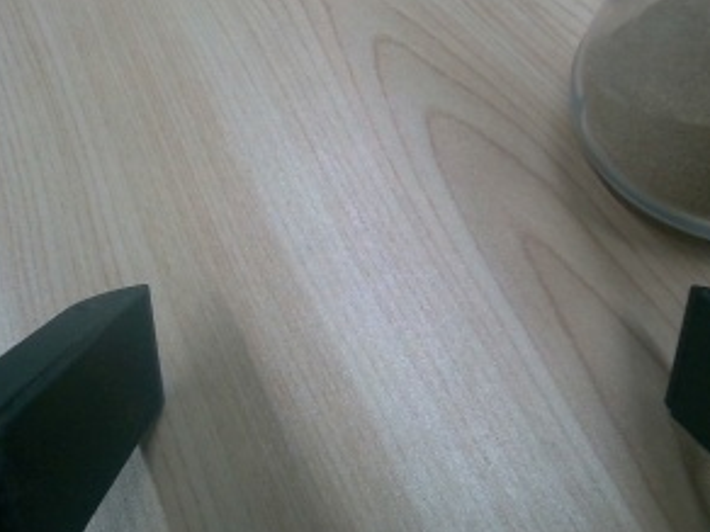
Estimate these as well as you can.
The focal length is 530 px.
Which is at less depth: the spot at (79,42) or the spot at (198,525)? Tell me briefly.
Closer: the spot at (198,525)
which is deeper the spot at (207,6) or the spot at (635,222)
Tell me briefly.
That would be the spot at (207,6).
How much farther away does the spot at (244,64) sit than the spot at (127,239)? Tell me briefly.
Roughly 2.4cm.
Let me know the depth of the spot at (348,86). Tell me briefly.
Approximately 13.6cm.
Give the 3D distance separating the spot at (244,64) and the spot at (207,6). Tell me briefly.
2.7cm or so.
